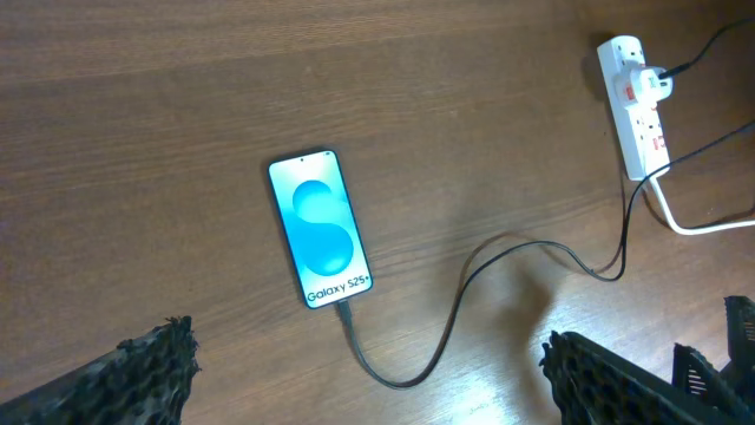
how much distance between gripper fingers and the phone
Use inches. Answer: Close to 12.4 inches.
